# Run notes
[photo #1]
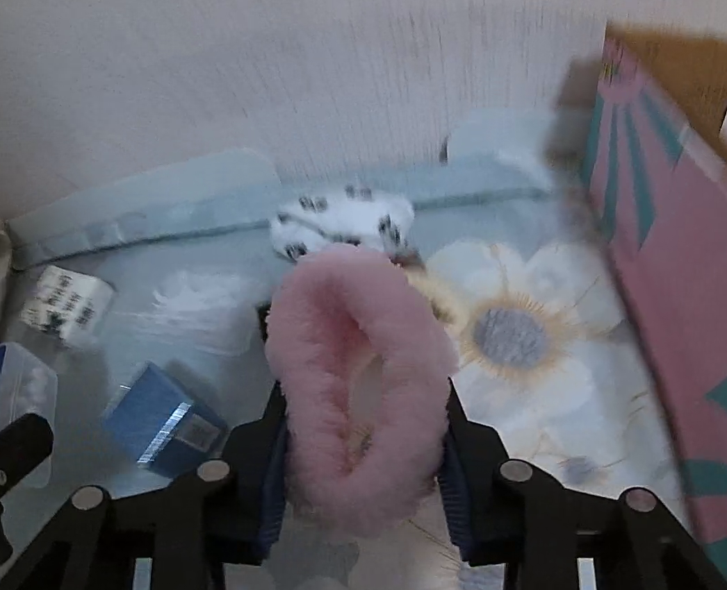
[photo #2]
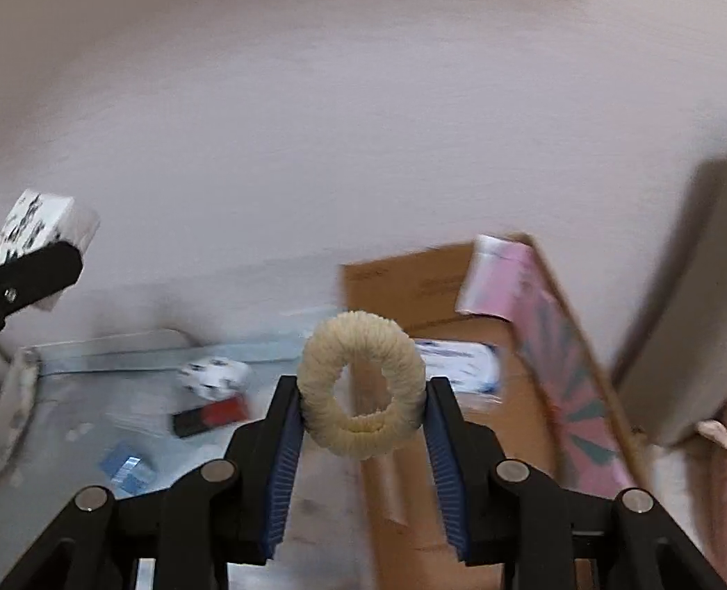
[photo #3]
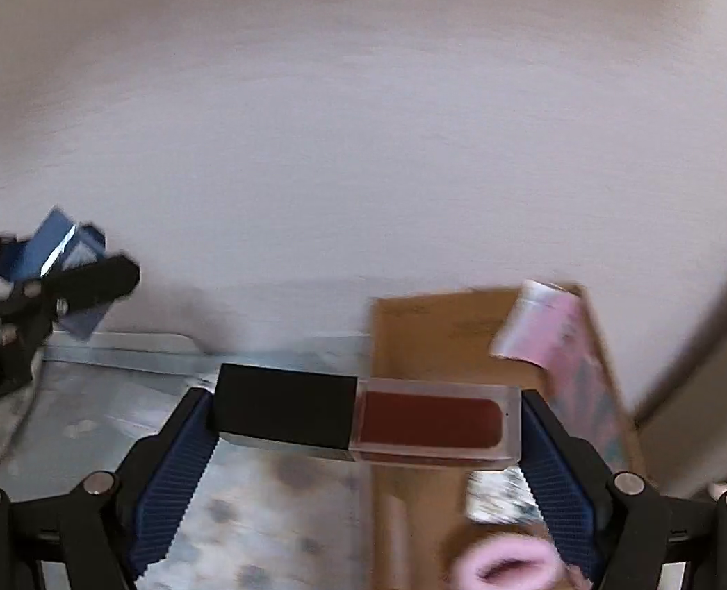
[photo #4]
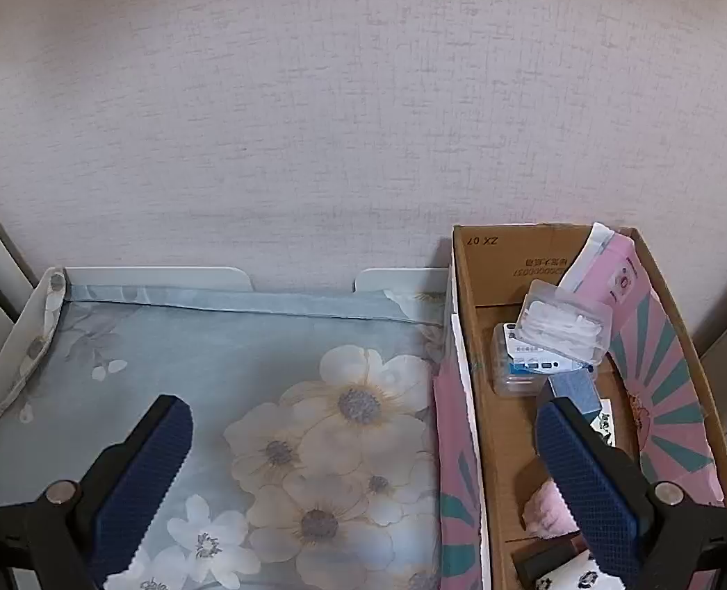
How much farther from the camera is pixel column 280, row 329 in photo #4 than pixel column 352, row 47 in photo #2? 154 mm.
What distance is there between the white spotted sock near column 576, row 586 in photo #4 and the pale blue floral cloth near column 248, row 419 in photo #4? 282 mm.
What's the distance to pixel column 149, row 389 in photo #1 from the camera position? 160 mm.
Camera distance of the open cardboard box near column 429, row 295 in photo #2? 387 mm.
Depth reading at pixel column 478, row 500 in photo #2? 73 mm.
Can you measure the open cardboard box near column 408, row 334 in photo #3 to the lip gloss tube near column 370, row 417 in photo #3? 249 mm.
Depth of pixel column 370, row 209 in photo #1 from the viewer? 201 mm.
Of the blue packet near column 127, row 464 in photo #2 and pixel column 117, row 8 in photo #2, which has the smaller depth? Pixel column 117, row 8 in photo #2.
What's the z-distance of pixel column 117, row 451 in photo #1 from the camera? 186 mm.
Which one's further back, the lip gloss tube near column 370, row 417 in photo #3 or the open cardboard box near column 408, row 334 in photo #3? The open cardboard box.
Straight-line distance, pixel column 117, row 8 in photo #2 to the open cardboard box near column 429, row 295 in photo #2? 354 mm.
